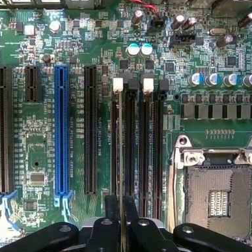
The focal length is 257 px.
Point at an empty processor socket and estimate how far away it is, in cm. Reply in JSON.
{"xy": [221, 201], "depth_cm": 19.0}
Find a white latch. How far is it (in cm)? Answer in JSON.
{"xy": [118, 84], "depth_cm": 16.9}
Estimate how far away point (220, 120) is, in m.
0.189
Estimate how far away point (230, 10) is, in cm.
17.6
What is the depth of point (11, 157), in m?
0.186
